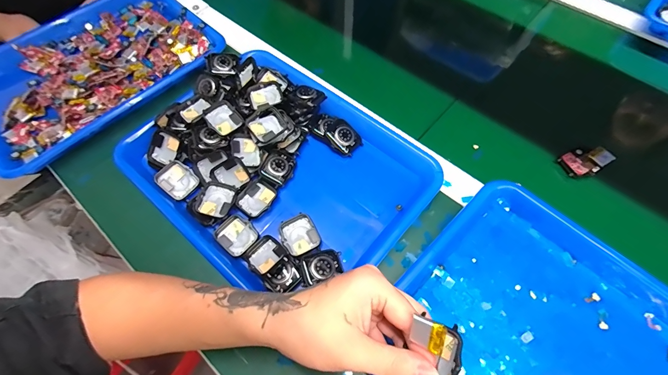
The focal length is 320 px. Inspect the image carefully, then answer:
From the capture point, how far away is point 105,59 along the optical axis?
47.7cm

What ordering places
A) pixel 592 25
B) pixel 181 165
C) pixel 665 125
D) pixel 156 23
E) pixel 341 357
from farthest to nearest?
pixel 665 125
pixel 592 25
pixel 156 23
pixel 181 165
pixel 341 357

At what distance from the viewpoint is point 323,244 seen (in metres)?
0.353

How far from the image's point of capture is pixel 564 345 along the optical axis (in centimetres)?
30.5

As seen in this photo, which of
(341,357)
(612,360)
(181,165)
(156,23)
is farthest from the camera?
(156,23)

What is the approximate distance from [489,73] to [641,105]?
490 millimetres

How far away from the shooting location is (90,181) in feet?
1.346

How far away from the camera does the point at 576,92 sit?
864 millimetres

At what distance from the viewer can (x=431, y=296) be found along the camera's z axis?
32.6 centimetres

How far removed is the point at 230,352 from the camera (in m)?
0.313

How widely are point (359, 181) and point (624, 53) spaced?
52.9 cm

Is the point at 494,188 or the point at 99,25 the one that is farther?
the point at 99,25

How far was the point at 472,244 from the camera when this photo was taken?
0.347 meters

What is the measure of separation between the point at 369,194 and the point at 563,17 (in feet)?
1.705

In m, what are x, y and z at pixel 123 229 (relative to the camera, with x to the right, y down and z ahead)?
(-0.307, 0.061, 0.469)

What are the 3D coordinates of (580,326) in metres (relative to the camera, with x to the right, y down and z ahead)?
(0.238, 0.134, 0.311)

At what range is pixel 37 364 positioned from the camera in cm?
25.0

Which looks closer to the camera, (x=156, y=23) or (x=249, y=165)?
(x=249, y=165)

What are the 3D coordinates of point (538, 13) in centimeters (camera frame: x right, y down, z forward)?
(38.4, -32.7, 60.6)

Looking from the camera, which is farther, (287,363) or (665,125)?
(665,125)

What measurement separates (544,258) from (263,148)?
0.335 metres

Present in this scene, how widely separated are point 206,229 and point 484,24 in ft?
2.151

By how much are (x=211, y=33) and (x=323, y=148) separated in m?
0.266
